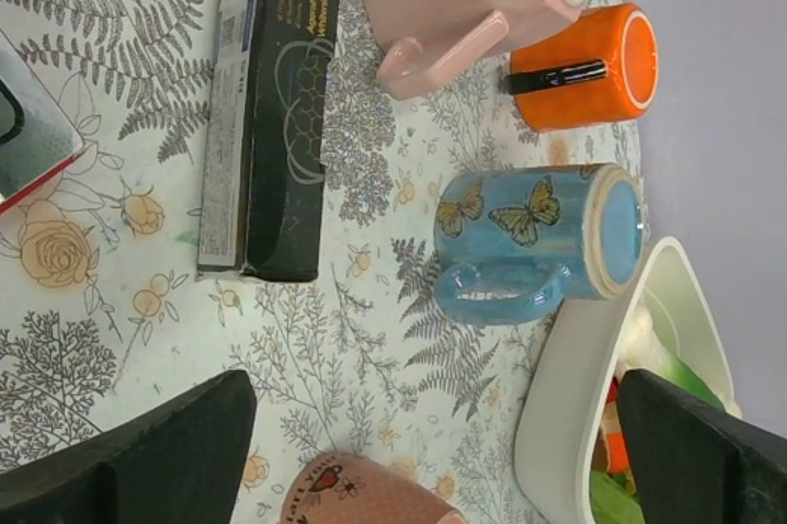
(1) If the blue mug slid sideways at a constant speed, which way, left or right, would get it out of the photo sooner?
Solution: right
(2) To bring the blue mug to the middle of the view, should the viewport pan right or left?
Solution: right
